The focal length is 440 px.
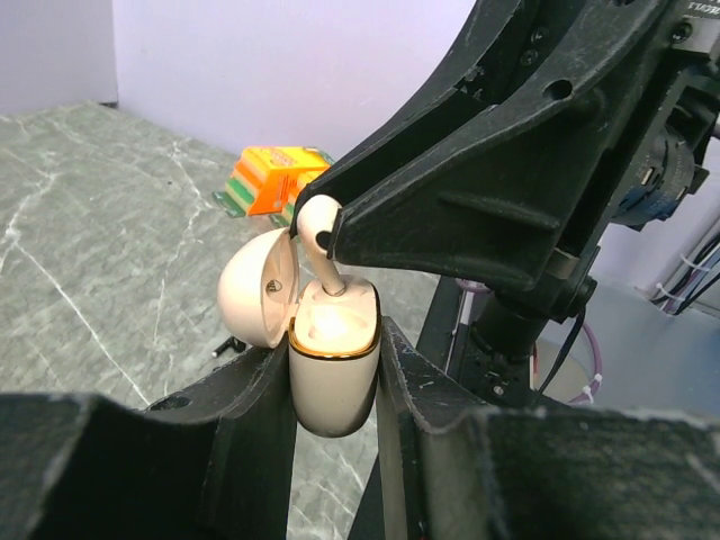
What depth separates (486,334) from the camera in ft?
1.505

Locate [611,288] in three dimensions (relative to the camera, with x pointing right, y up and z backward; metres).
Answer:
(0.389, -0.024, -0.673)

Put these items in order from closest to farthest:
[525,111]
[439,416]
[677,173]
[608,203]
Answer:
1. [439,416]
2. [525,111]
3. [608,203]
4. [677,173]

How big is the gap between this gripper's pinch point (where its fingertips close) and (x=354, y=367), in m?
0.050

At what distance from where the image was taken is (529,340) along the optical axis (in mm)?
445

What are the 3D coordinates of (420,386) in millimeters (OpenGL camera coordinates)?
(12, -22, -86)

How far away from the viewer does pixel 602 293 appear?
25.84 inches

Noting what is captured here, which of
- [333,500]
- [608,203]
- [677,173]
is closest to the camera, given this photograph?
[608,203]

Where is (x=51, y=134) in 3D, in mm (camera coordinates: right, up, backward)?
(-462, 208, -654)

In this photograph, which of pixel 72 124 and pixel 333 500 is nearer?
pixel 333 500

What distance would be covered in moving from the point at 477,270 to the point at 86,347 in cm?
34.8

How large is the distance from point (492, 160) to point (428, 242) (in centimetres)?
3.1

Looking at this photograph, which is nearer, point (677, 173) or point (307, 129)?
point (677, 173)

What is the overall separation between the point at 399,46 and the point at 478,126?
1.907ft

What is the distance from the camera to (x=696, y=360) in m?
0.568

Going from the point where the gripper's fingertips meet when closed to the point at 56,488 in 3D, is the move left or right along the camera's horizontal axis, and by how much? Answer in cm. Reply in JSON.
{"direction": "left", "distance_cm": 1.6}

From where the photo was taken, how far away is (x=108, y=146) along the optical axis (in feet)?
2.181

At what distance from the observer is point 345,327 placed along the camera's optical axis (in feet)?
0.362

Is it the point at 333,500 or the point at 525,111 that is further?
the point at 333,500

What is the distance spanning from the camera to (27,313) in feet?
1.234

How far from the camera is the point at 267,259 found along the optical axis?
0.104m

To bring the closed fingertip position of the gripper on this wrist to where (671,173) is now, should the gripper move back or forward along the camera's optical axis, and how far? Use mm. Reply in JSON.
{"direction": "forward", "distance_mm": 51}

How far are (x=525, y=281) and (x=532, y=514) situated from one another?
0.133m

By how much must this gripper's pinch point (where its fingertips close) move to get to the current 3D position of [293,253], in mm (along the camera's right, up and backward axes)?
(-12, 23, 27)

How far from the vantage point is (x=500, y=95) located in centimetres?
15.9

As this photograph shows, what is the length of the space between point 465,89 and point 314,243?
0.257 ft

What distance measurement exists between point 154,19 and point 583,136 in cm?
82.2
